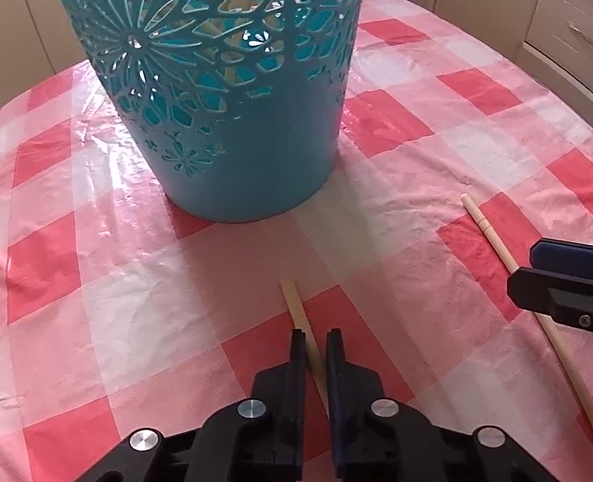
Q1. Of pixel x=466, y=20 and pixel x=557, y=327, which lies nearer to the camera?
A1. pixel x=557, y=327

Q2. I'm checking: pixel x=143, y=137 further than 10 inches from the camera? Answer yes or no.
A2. no

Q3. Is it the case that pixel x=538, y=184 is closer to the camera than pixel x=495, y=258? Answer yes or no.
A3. no

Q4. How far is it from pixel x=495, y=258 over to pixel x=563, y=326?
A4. 1.9 inches

